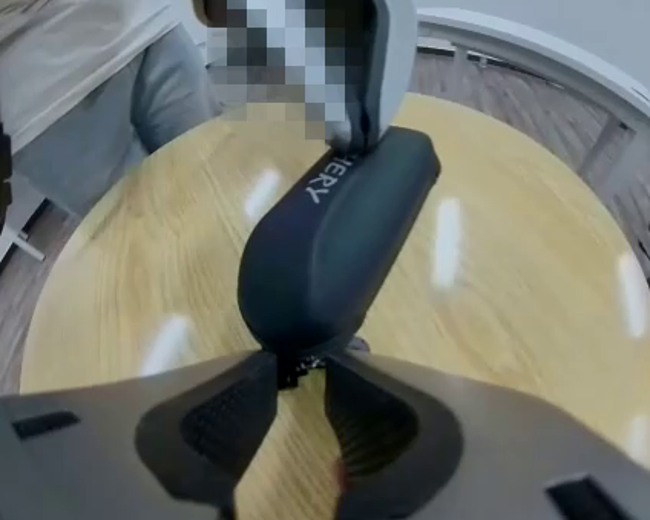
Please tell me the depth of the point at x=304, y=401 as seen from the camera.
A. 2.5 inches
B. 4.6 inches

B

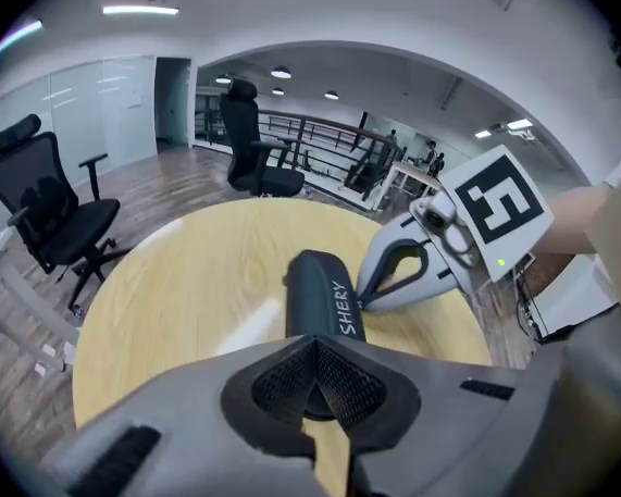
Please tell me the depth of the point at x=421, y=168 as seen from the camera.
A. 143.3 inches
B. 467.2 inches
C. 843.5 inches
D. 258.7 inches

A

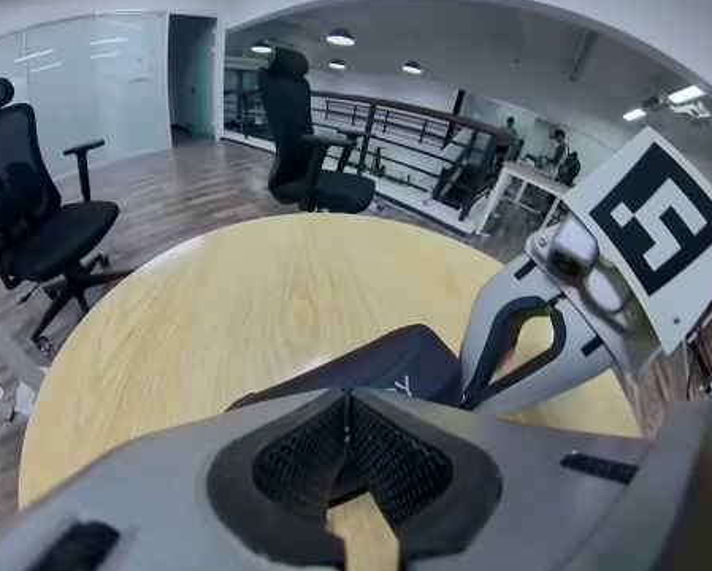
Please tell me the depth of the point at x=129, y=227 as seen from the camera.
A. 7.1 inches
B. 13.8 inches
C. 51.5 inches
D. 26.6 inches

C

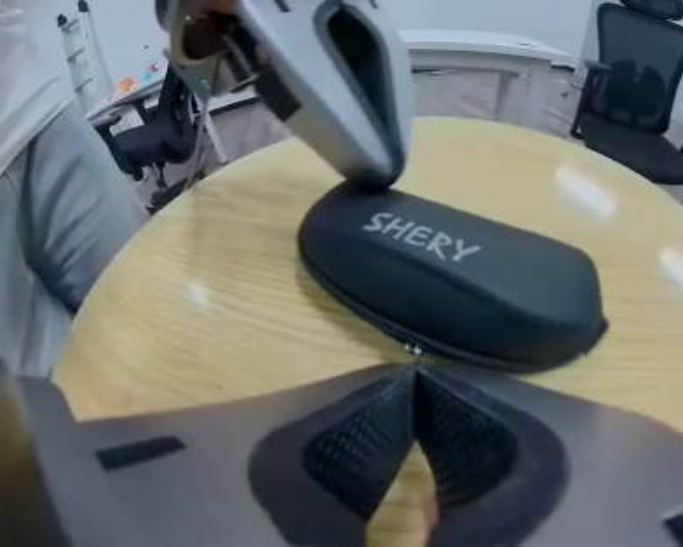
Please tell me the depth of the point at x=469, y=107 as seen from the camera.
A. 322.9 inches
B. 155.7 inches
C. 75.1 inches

C

